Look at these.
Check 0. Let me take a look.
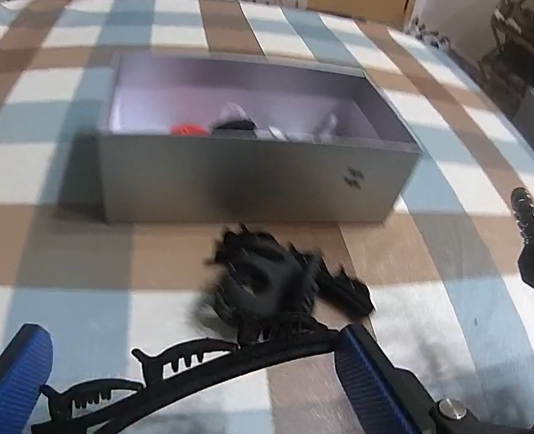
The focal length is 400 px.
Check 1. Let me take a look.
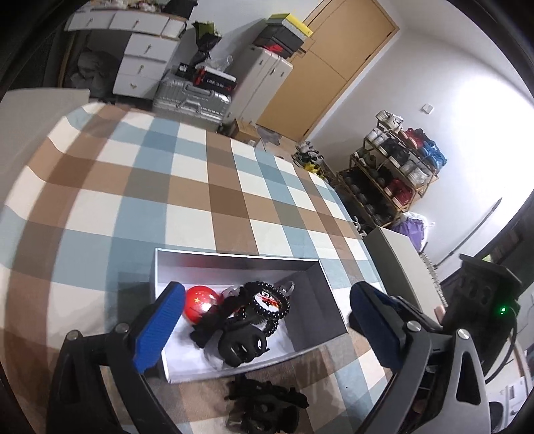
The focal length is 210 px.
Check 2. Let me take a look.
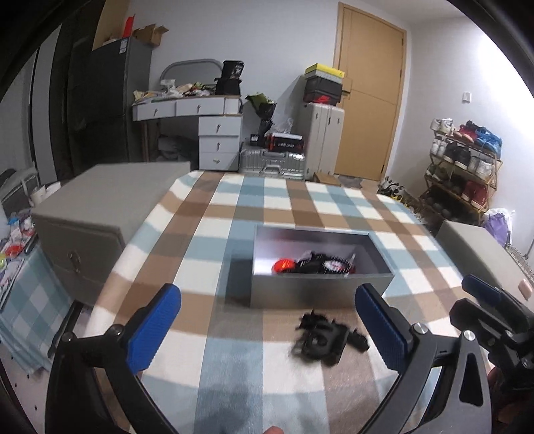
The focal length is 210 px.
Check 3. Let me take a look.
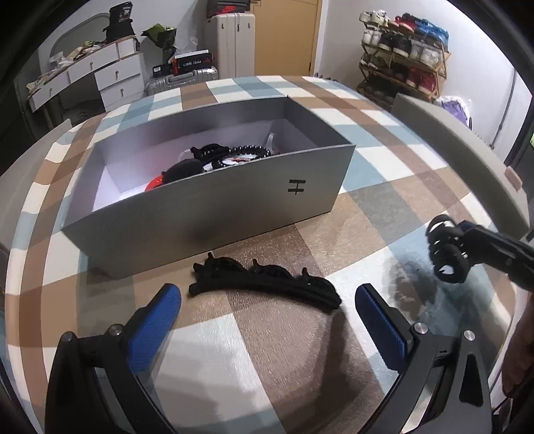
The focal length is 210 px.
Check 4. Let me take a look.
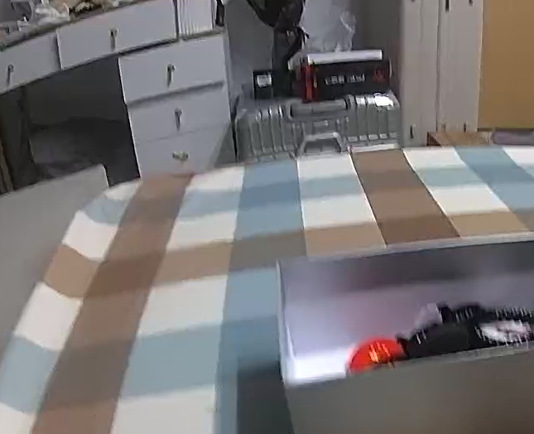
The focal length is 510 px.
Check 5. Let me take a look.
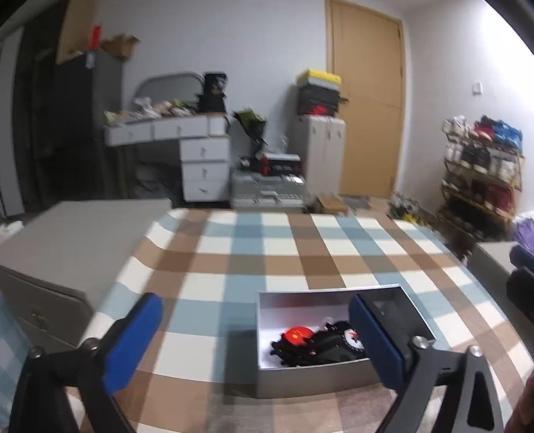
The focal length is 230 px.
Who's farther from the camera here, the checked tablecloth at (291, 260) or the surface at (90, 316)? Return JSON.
{"result": "checked tablecloth at (291, 260)"}
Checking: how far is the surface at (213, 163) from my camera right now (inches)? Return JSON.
{"result_in": 61.9}
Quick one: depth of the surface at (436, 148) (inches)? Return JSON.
{"result_in": 65.6}
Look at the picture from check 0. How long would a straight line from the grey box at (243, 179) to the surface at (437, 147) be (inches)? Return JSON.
{"result_in": 9.6}
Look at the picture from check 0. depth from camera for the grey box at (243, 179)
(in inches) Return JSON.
{"result_in": 8.3}
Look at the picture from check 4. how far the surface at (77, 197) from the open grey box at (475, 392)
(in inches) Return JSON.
{"result_in": 18.2}
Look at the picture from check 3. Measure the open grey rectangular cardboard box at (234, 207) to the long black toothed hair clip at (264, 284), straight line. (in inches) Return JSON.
{"result_in": 1.9}
